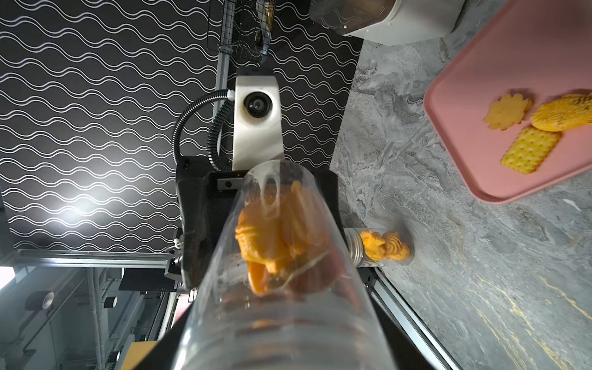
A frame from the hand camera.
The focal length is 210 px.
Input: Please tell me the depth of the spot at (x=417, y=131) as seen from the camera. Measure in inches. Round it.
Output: Looking through the camera, the spot at (x=417, y=131) is about 16 inches away.
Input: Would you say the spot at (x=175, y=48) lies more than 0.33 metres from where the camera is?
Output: yes
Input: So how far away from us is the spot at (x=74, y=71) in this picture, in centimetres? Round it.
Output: The depth of the spot at (x=74, y=71) is 50 centimetres.
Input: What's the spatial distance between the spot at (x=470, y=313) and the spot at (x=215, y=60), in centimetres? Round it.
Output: Measured point to point, the spot at (x=470, y=313) and the spot at (x=215, y=60) are 73 centimetres apart.
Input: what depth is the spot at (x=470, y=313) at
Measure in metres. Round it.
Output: The distance from the camera to the spot at (x=470, y=313) is 0.31 metres.
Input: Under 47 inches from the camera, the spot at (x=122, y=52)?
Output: yes
